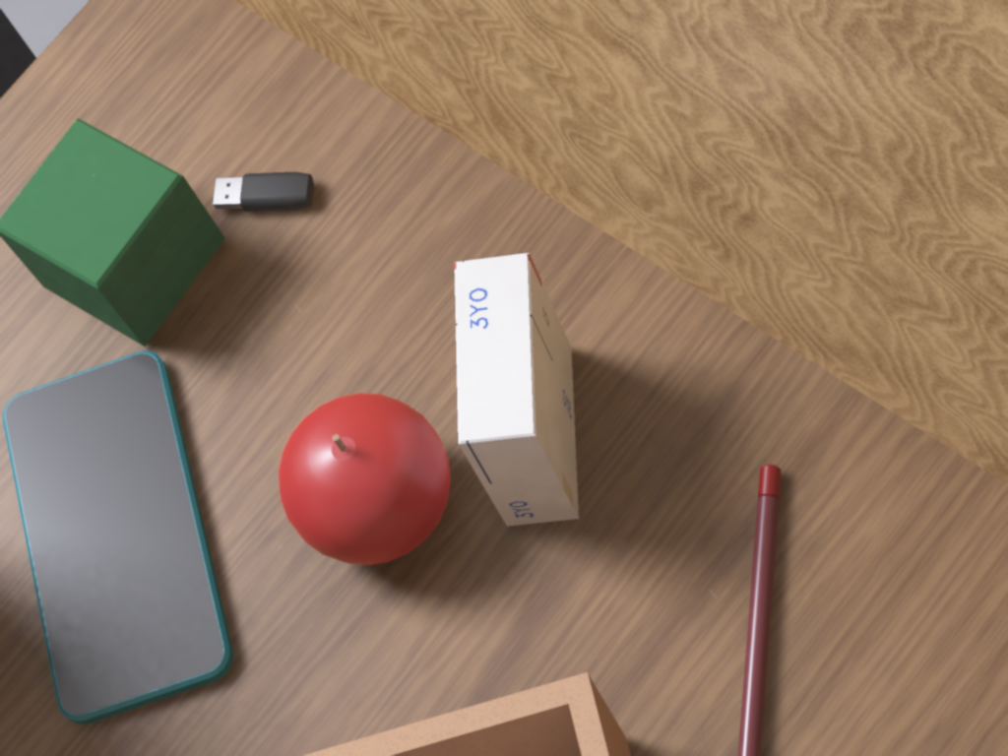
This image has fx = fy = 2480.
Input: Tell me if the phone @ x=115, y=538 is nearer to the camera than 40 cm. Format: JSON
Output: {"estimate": false}
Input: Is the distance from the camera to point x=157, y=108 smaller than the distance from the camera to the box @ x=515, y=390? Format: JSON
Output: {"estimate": false}
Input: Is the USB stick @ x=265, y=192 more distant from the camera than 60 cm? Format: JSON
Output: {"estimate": true}
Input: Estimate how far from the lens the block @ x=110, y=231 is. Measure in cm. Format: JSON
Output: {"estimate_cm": 94.4}
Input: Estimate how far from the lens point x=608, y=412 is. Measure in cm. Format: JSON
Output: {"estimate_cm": 93.0}
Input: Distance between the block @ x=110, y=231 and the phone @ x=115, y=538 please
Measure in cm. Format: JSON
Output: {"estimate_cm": 11.7}
